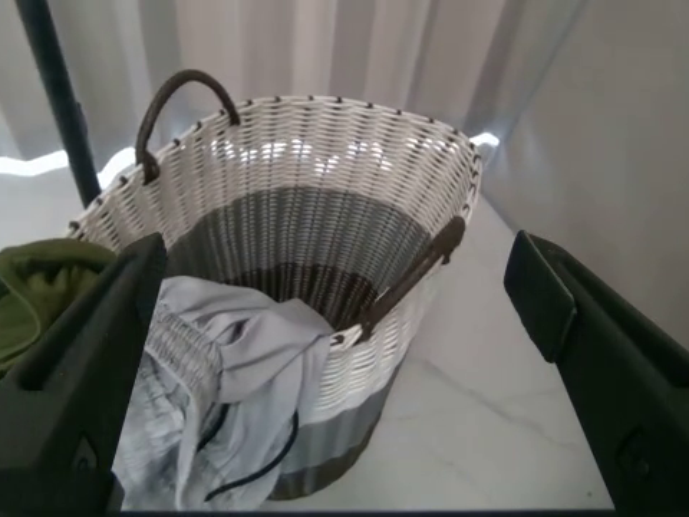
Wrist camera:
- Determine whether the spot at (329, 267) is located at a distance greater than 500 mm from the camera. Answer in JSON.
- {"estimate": true}
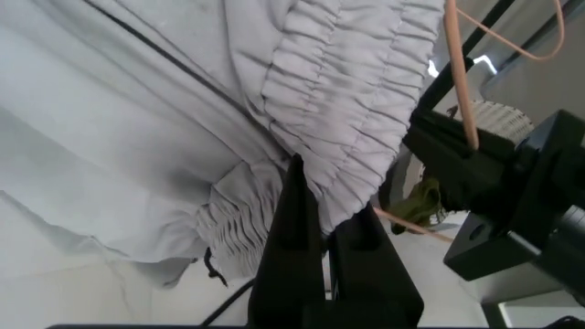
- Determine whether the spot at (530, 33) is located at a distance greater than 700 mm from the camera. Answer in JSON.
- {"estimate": true}
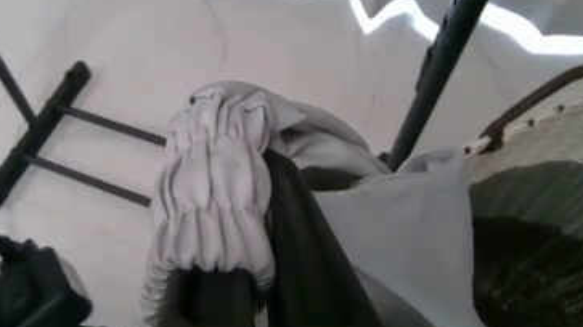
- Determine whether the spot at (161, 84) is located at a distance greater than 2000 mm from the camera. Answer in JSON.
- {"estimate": false}
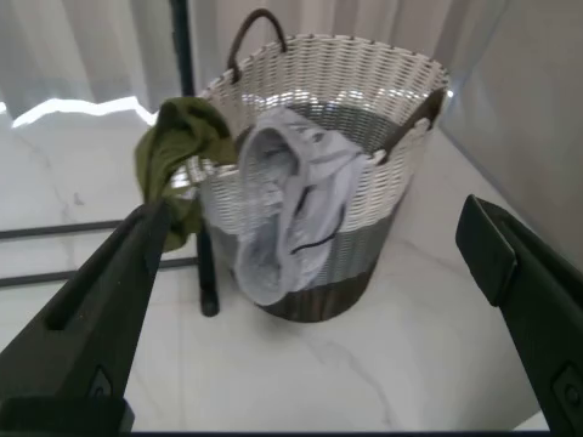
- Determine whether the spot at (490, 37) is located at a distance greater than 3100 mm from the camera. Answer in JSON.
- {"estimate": false}
